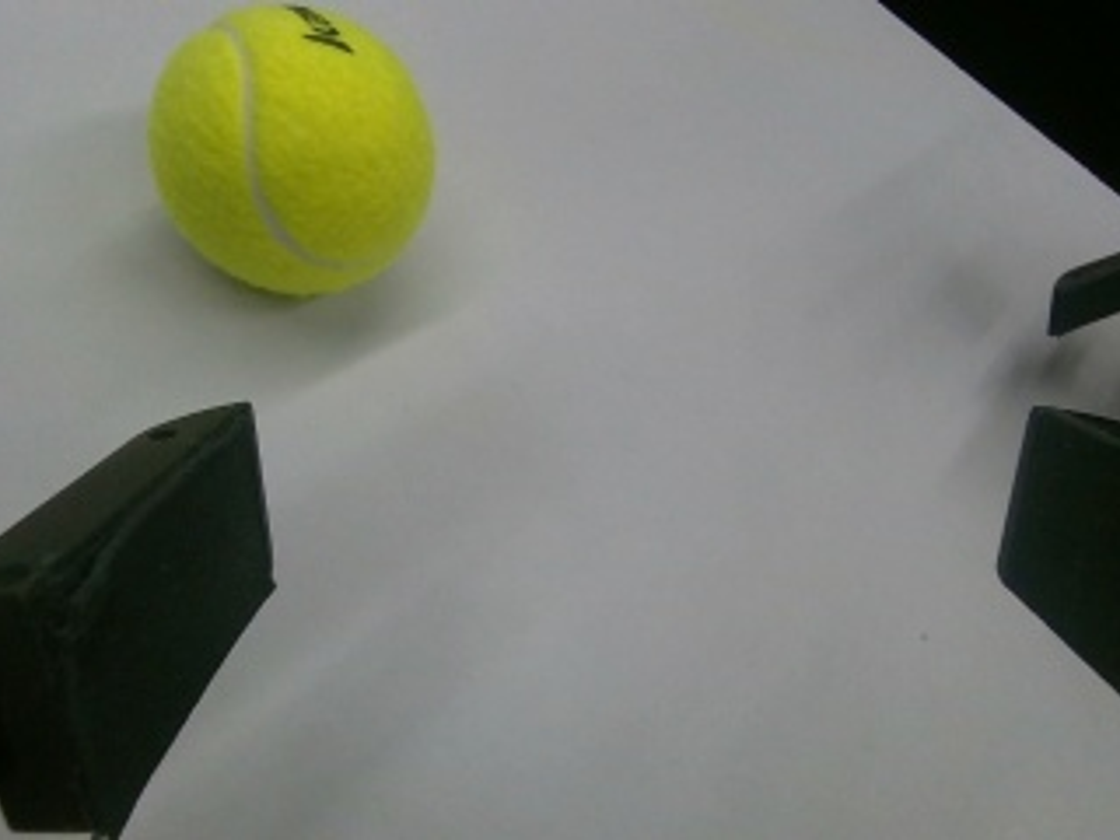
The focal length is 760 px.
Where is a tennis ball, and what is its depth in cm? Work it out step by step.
Position in the image: (292, 148)
Opposite edges: (148, 150), (432, 150)
Size in pixels = 432 - 148 = 284 px
True size ~ 6.2 cm
Depth = focal length * true size / size in pixels = 760 * 6.2 / 284 = 16.6 cm
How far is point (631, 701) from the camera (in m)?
0.179
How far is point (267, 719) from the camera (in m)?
0.151
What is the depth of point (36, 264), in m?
0.183
